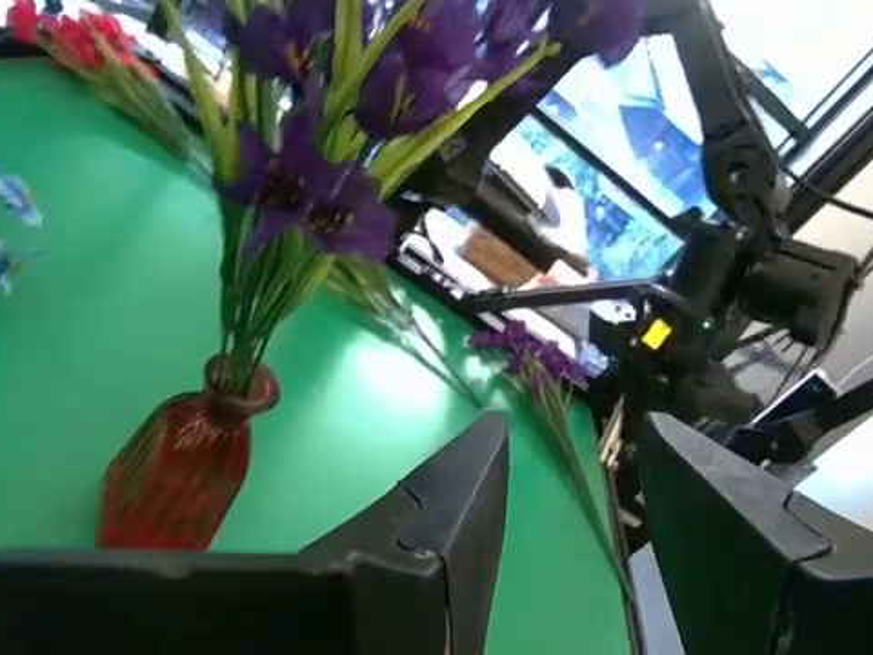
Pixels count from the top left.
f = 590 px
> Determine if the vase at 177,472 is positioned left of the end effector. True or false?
true
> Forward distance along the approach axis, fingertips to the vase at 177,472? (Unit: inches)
~5.6 inches
